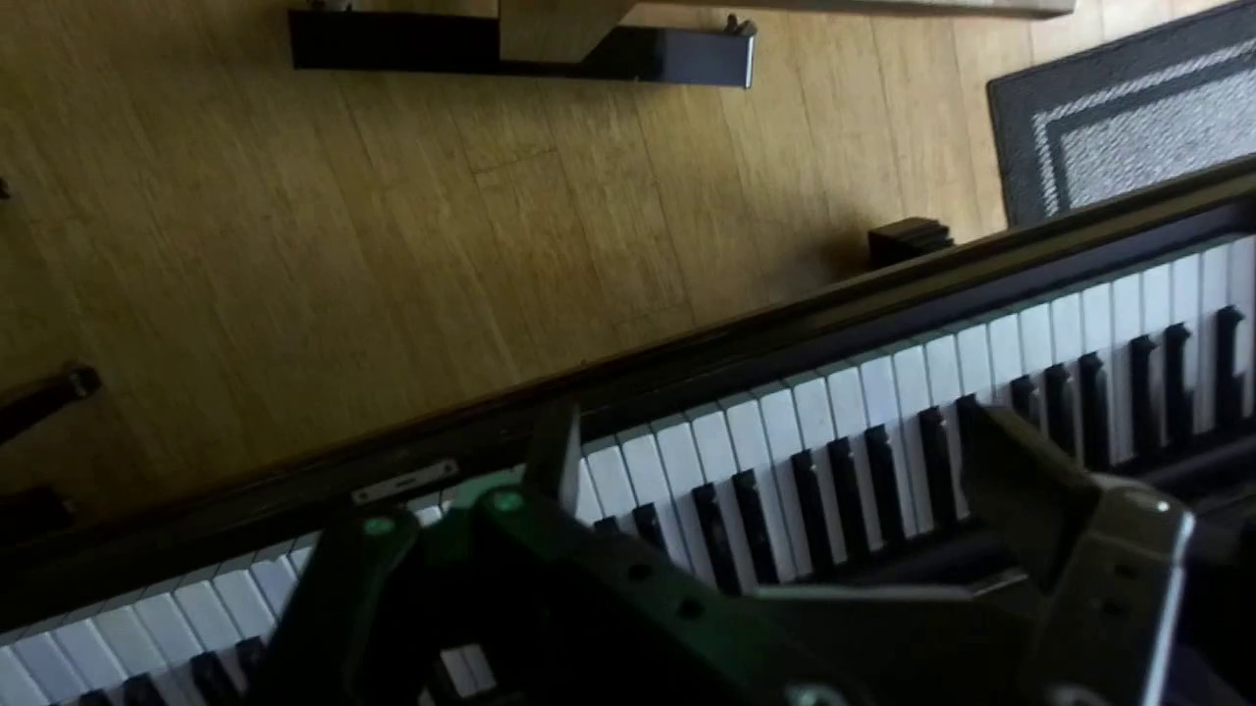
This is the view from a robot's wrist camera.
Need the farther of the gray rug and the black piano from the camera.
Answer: gray rug
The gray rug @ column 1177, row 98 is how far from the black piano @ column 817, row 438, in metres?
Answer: 1.302
